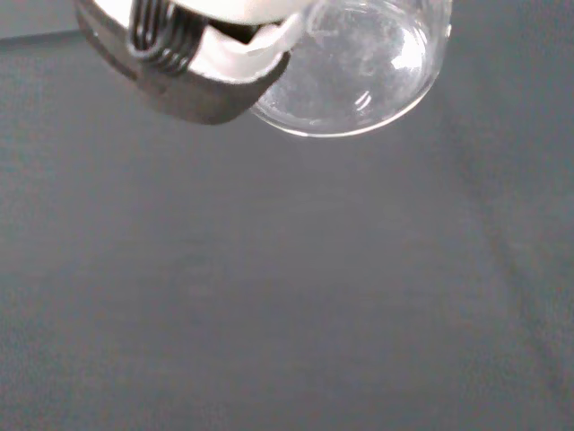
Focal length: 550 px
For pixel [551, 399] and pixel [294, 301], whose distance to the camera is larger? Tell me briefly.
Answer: That would be pixel [294, 301].
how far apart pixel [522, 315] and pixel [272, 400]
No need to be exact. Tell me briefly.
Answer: About 5 inches, straight-line.
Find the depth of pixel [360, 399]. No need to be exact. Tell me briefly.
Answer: 9 inches or so.
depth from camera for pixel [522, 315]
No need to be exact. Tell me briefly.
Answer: Roughly 10 inches from the viewpoint.
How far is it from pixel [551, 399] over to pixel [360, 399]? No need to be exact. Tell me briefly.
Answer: Just about 3 inches.
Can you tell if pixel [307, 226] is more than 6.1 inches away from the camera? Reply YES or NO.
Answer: YES.
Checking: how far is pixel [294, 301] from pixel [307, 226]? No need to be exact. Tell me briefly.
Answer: It comes to 2 inches.
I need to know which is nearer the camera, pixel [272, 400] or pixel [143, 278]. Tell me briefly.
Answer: Should be pixel [272, 400].
